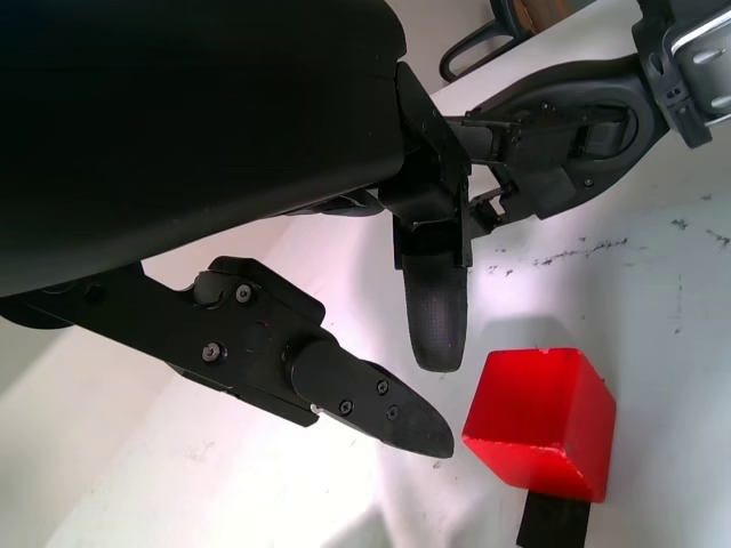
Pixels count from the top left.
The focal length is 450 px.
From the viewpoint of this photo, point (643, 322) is 23.5 cm away.
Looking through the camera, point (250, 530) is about 29.4 cm away.
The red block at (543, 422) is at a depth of 17.8 cm.
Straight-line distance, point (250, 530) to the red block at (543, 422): 21.7 cm.
